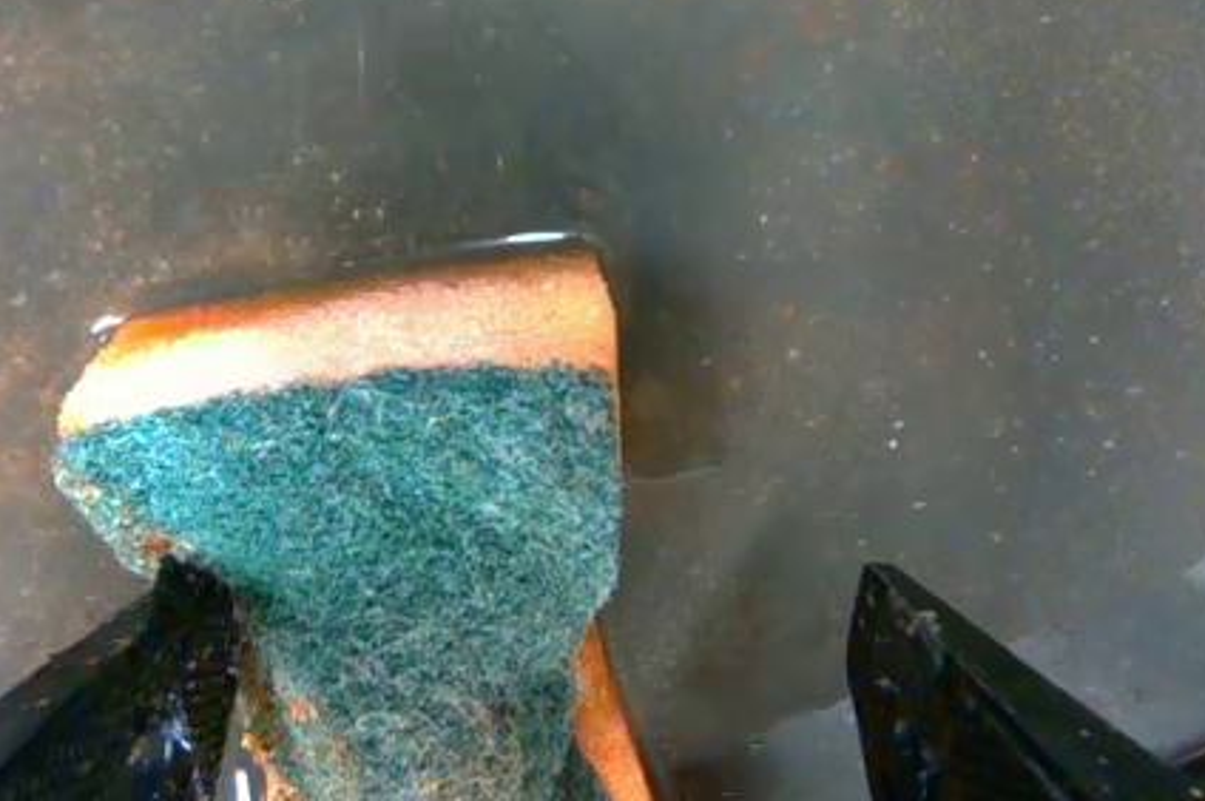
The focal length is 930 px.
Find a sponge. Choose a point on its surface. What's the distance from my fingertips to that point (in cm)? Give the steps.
Where the fingertips would meet: pixel (532, 619), depth ~ 9.5 cm
Sponge: pixel (342, 436), depth ~ 8.3 cm
Ahead = object depth - fingertip depth = 8.3 - 9.5 = -1.2 cm
Right of the fingertips ~ -1.7 cm
Down from the fingertips ~ -2.1 cm
Straight-line distance = sqrt(ahead**2 + right**2 + down**2) = sqrt((-1.2)**2 + (-1.7)**2 + (-2.1)**2) = 3.0 cm
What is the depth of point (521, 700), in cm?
9.6
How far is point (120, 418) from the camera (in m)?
0.08
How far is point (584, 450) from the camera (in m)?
0.09
